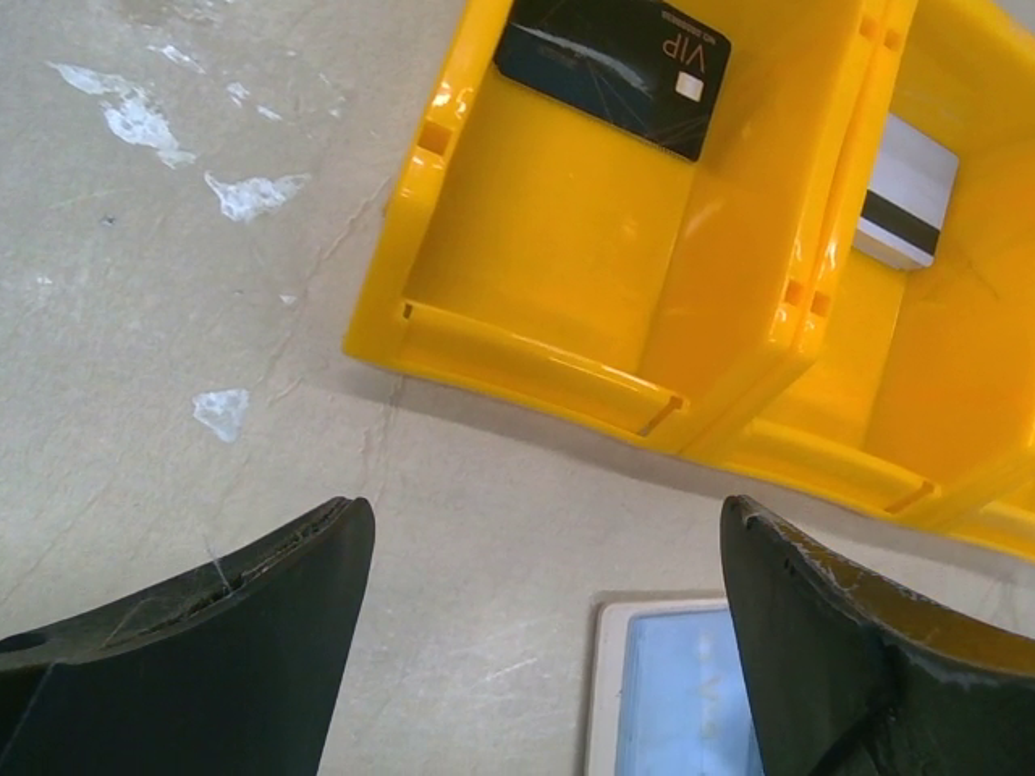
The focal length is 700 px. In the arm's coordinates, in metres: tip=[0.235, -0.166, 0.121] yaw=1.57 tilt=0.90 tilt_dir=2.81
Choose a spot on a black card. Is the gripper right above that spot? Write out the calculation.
Black card: at (623, 57)
Spot straight below the gripper: (441, 463)
Gap right in the picture ≈ 0.065 m
Gap up in the picture ≈ 0.152 m
Picture right, in the arm's axes = (cos(yaw), sin(yaw)) = (cos(1.57), sin(1.57)) = (0.001, 1.000)
Picture up, in the arm's axes = (-sin(yaw), cos(yaw)) = (-1.000, 0.001)
Move = gap right × picture right + gap up × picture up = 0.065 × (0.001, 1.000) + 0.152 × (-1.000, 0.001) = (-0.152, 0.065) m
New position = tip + move = (0.235, -0.166) + (-0.152, 0.065) = (0.083, -0.101) m
Distance to move = √((-0.152)² + 0.065²) = 0.165 m
Lined up (within 0.02 m)? 0.165 ≥ 0.02, so no
